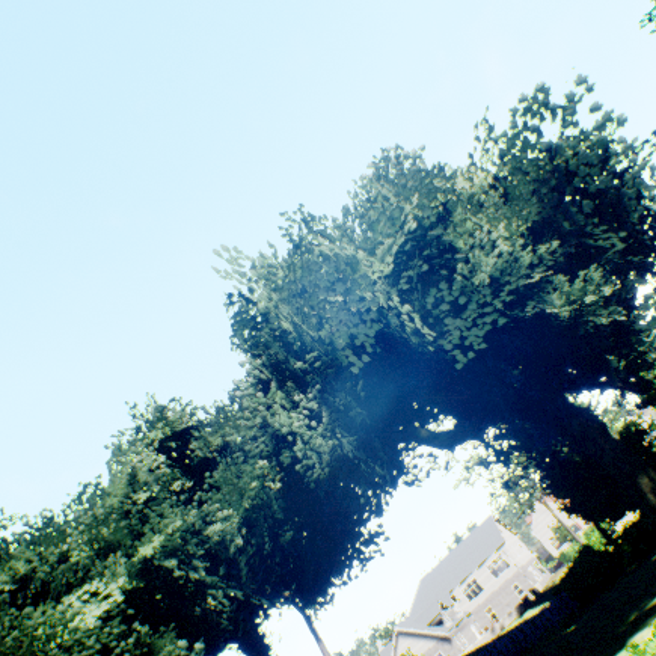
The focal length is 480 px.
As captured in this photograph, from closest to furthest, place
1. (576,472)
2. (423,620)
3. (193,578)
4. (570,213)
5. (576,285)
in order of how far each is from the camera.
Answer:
(576,285) < (570,213) < (193,578) < (576,472) < (423,620)

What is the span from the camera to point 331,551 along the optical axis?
128ft

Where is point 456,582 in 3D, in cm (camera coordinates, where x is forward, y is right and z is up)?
(6553, 1820, -3628)

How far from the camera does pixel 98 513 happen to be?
29.7m

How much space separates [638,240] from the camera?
67.3ft

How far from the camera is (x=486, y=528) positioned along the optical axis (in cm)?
6858

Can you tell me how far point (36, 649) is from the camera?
70.3ft

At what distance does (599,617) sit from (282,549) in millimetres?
21315

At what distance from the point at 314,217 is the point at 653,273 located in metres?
18.7

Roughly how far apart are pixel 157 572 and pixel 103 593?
12.4ft

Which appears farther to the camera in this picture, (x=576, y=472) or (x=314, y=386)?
(x=576, y=472)

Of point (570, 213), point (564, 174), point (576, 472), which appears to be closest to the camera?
point (570, 213)

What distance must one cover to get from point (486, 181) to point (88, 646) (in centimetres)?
2742

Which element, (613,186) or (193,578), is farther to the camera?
(193,578)

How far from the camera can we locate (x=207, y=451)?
38471 millimetres

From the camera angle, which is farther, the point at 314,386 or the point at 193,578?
the point at 193,578

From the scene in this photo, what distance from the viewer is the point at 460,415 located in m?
21.9

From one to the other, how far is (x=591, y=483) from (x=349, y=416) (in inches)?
1044

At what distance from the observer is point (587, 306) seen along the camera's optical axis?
16750 millimetres

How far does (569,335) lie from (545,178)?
695 cm

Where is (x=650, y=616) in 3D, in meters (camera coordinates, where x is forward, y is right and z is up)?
(17.62, 12.55, -11.24)

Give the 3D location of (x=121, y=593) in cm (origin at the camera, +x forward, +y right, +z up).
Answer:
(2383, -1036, -1342)

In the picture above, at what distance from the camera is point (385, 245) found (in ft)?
56.7
